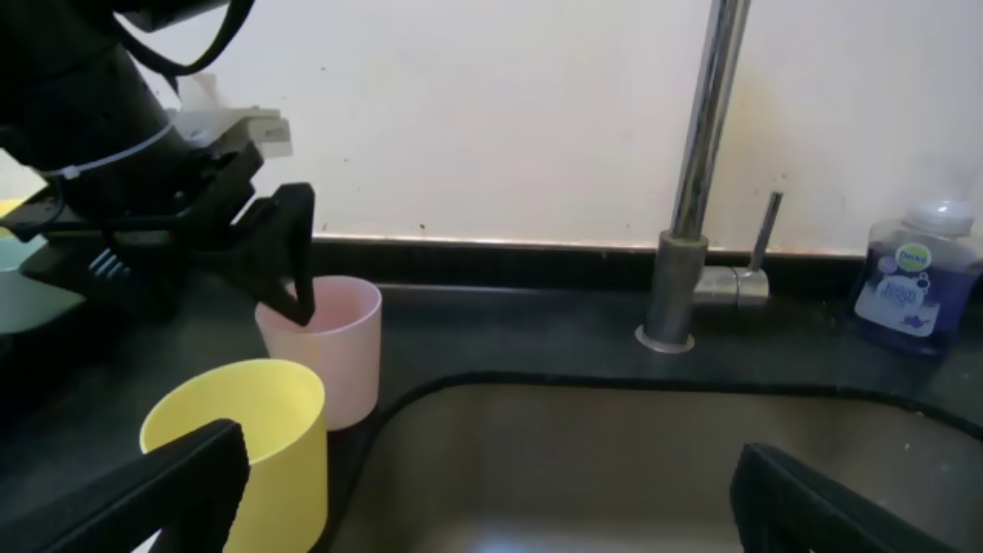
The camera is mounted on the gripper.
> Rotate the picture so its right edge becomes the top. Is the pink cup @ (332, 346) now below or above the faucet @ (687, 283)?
below
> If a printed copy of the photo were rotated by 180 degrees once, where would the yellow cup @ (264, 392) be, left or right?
right
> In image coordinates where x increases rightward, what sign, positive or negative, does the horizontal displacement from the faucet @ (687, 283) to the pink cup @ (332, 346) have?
negative
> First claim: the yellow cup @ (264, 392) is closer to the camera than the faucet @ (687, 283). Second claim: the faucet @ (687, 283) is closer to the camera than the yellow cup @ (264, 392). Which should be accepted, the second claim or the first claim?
the first claim
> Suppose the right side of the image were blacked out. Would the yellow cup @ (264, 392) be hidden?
no
